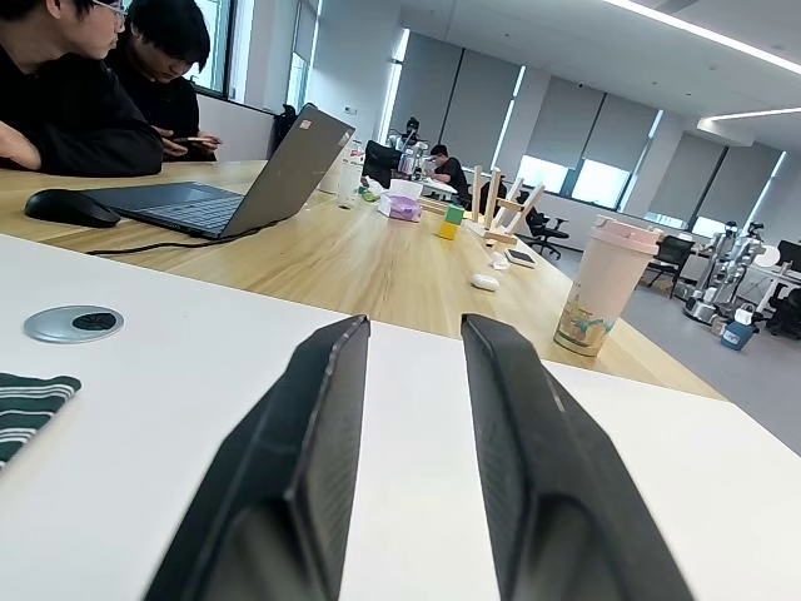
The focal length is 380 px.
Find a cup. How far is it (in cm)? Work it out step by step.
Position in the image: (606, 283)
Edges: (581, 354), (630, 225)
Apparent size = sqrt((630 - 581)**2 + (354 - 225)**2) = 138 px
Actual size ~ 17.5 cm
Distance = focal length * actual size / apparent size = 380 * 17.5 / 138 = 48.2 cm
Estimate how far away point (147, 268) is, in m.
0.42
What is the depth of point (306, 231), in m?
0.80
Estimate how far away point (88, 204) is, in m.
0.50
